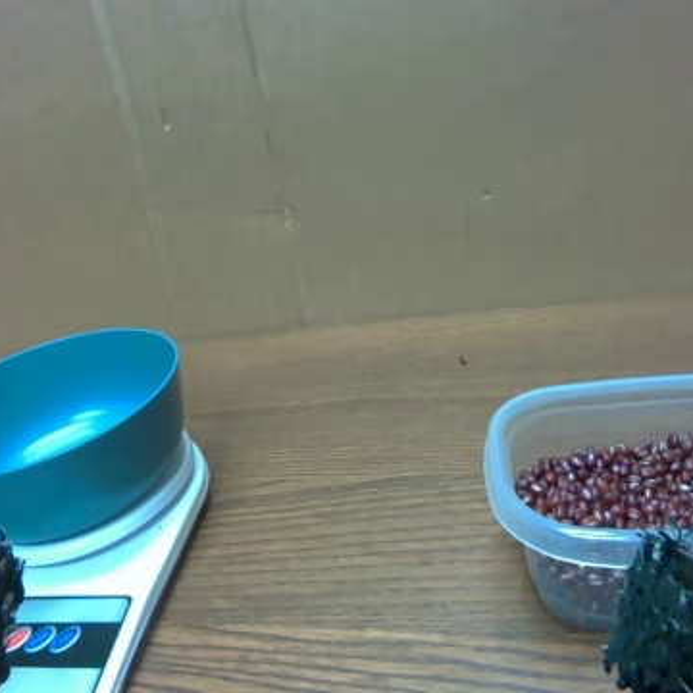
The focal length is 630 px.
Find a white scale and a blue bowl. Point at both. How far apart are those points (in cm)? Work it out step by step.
White scale: at (97, 576), depth: about 34.0 cm
Blue bowl: at (97, 384), depth: about 45.1 cm
Gap across the image: about 10.6 cm
Depth gap = 45.1 - 34.0 = 11.1 cm
Distance = sqrt(gap across the image^2 + depth gap^2) = sqrt(10.6^2 + 11.1^2) = 15.3 cm
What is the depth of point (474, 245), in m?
0.59
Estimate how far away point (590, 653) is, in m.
0.27
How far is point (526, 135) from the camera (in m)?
0.54
